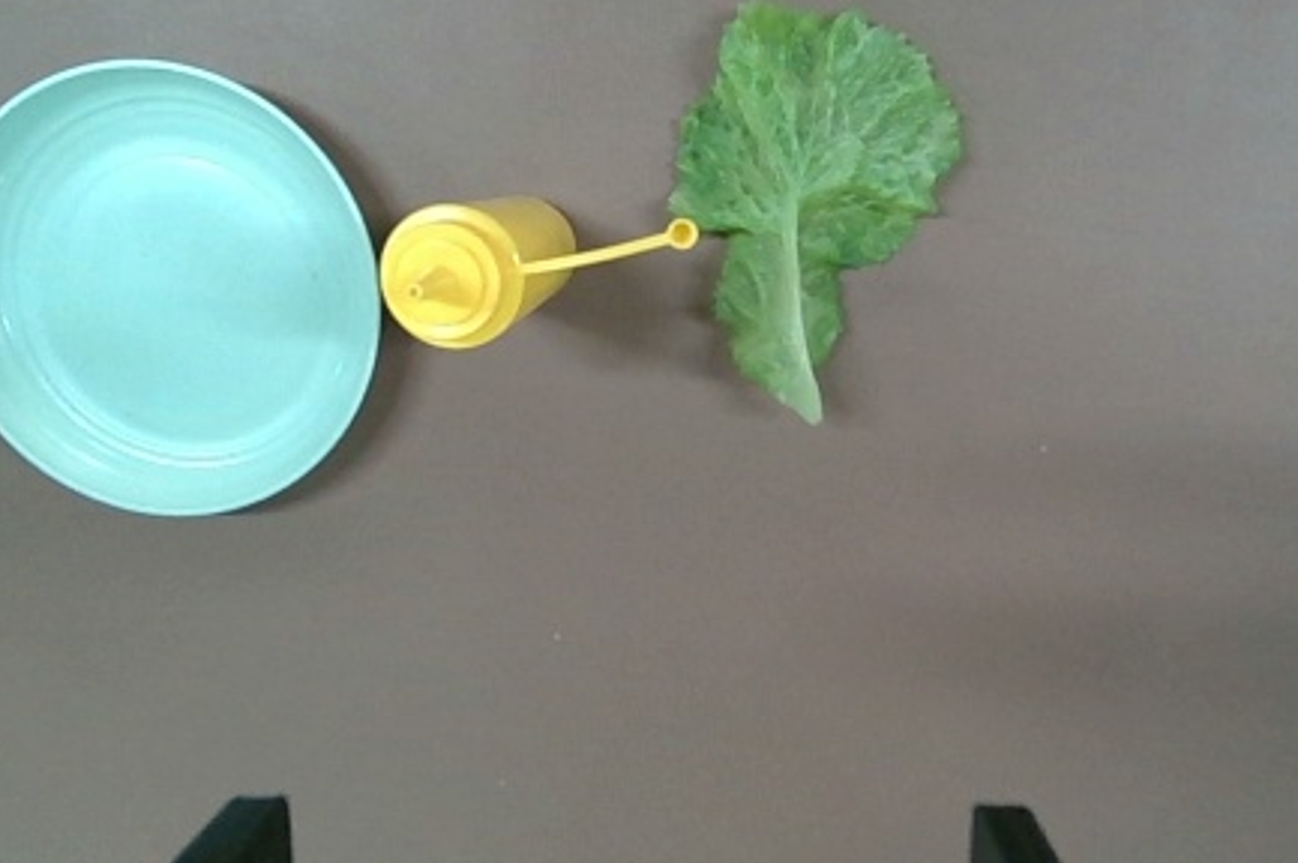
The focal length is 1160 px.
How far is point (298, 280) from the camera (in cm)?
51.6
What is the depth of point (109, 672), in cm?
56.7
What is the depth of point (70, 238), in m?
0.516
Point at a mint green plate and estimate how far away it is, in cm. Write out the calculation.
Pixel: (160, 283)
Edges: (155, 61), (155, 513)
Size in pixels = 513 - 61 = 452 px
Actual size ~ 19.9 cm
Distance from the camera = focal length * actual size / size in pixels = 1160 * 19.9 / 452 = 51.1 cm
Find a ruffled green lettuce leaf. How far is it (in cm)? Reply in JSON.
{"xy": [804, 181], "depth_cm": 48.6}
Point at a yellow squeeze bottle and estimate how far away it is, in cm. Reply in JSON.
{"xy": [475, 265], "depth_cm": 36.8}
